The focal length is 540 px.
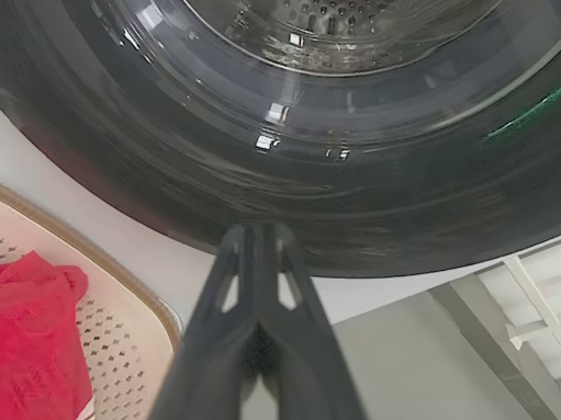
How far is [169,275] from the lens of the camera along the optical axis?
0.48 metres

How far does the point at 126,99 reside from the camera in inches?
14.56

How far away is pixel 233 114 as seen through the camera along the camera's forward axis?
0.40 m

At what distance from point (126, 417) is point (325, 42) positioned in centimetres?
36.5

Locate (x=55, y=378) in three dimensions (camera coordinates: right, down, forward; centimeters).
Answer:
(-16.6, 12.5, 39.3)

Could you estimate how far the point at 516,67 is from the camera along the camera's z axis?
1.113 feet

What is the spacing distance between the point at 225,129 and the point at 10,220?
205 mm

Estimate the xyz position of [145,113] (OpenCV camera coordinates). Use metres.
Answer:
(-0.096, -0.069, 0.376)

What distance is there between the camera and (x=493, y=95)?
1.150ft

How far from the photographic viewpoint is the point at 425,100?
37.4 cm

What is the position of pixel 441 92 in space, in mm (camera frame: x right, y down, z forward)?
(110, -80, 368)

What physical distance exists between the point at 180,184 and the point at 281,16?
0.467 ft

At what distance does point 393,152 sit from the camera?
1.251ft

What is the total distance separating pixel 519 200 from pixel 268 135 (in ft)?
0.58

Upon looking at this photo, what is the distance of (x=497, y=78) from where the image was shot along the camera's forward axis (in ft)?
1.14

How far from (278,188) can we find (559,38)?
0.662ft

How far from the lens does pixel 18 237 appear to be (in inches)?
17.77

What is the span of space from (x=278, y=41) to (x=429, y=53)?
0.354 feet
